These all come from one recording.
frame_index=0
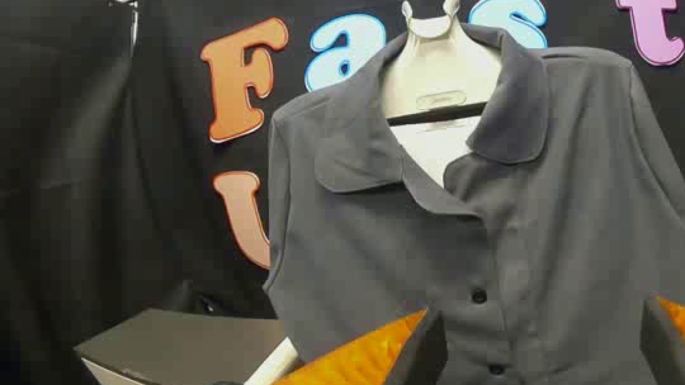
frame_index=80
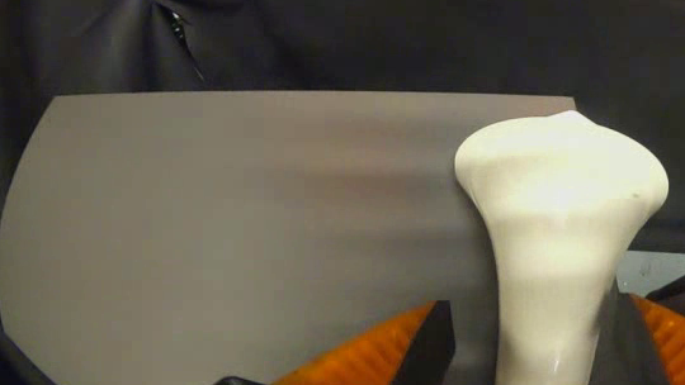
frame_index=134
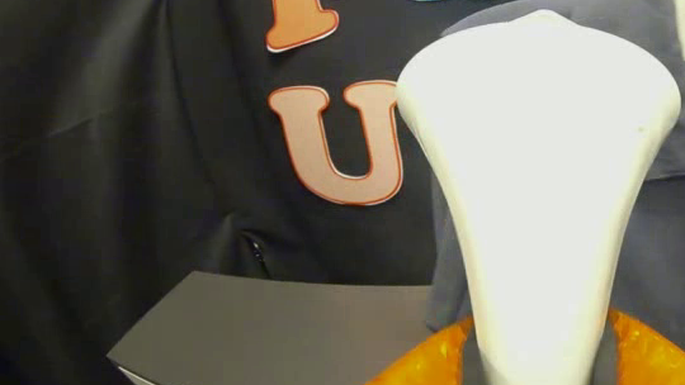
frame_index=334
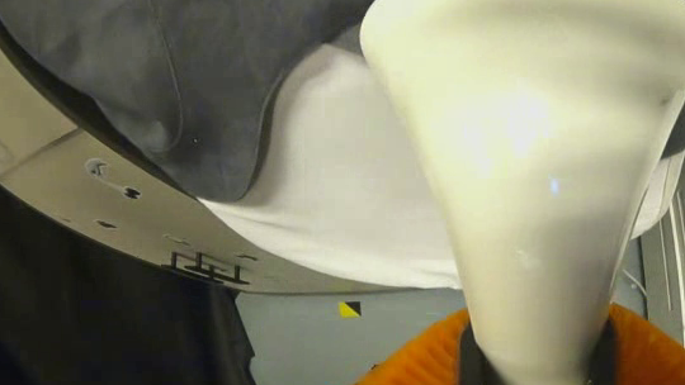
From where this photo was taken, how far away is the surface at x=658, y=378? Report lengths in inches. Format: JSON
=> {"value_in": 2.7}
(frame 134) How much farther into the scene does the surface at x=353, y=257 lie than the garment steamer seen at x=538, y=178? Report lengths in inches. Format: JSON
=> {"value_in": 43.9}
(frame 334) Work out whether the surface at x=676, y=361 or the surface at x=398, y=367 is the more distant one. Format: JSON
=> {"value": "surface at x=398, y=367"}
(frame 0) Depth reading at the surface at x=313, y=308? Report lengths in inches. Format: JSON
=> {"value_in": 17.9}
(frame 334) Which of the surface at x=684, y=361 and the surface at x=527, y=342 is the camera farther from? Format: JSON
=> {"value": "surface at x=527, y=342"}
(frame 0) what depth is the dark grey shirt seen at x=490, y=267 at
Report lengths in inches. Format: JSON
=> {"value_in": 15.4}
